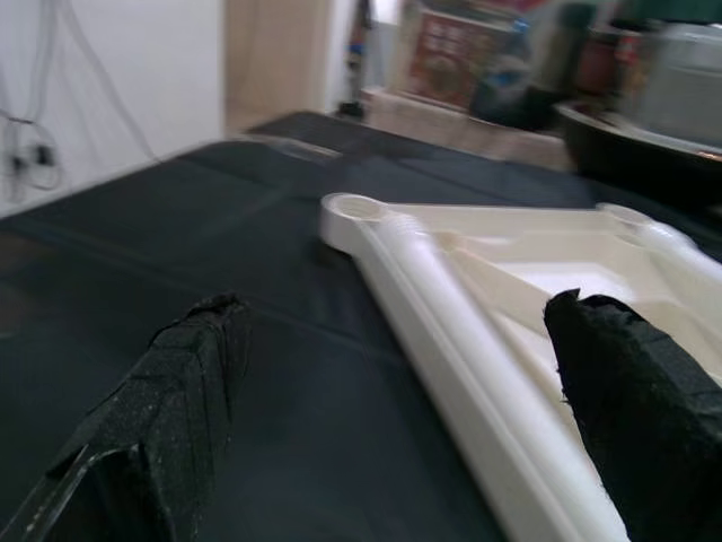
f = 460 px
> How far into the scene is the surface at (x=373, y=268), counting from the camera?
32.7 cm.
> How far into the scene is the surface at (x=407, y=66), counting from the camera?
107.4 cm.
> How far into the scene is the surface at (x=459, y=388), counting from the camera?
22.8 cm.
